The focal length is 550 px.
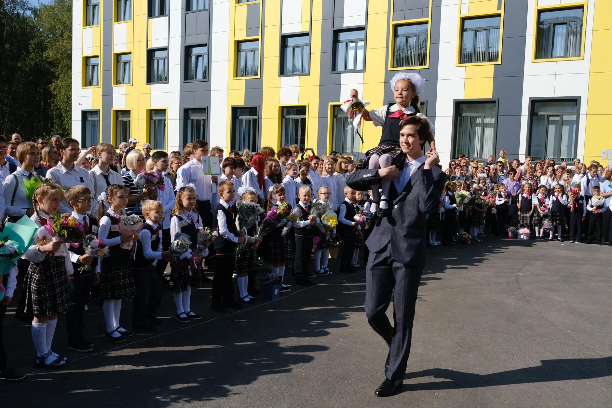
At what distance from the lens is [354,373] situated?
17.2 feet

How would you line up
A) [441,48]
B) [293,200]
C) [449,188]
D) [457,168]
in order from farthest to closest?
1. [441,48]
2. [457,168]
3. [449,188]
4. [293,200]

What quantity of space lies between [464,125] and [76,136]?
888 inches

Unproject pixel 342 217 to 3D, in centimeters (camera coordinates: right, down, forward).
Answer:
(66, 24, 1001)

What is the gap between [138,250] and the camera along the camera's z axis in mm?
6383

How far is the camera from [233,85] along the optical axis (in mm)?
26325

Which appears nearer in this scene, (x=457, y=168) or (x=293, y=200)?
(x=293, y=200)

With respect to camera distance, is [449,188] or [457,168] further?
[457,168]

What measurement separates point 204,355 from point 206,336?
2.00ft

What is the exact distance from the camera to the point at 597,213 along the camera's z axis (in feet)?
48.7

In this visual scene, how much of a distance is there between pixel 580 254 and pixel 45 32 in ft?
164

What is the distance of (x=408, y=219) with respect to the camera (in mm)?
4766

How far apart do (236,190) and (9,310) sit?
3959mm

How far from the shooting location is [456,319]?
7121 millimetres

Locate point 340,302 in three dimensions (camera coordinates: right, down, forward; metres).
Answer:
(0.49, 1.42, 7.89)

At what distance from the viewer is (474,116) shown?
21122mm

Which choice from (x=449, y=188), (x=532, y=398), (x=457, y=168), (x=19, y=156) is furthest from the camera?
(x=457, y=168)

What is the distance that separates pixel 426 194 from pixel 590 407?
89.8 inches

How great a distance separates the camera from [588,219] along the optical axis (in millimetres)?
15447

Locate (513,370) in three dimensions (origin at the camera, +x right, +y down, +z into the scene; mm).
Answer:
(2054, 1641, 5396)

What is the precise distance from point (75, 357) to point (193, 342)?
120cm

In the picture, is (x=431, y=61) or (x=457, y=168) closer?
(x=457, y=168)

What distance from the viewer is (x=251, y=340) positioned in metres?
6.13
